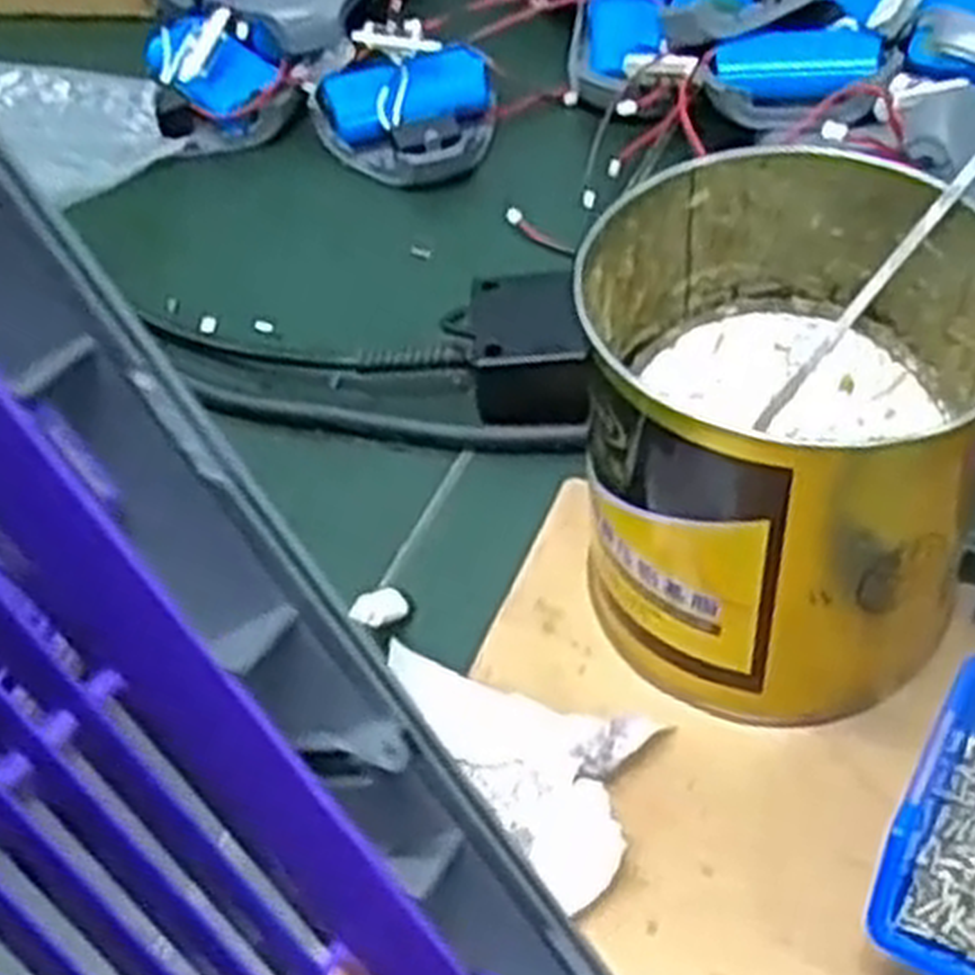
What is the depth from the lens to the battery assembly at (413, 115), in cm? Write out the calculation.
Opposite edges: (308, 104), (497, 104)
Actual size across the view ~ 8.2 cm
Size in the image = 497 - 308 = 189 px
Focal length ~ 1380 px
Distance = focal length * actual size / size in the image = 1380 * 8.2 / 189 = 59.9 cm
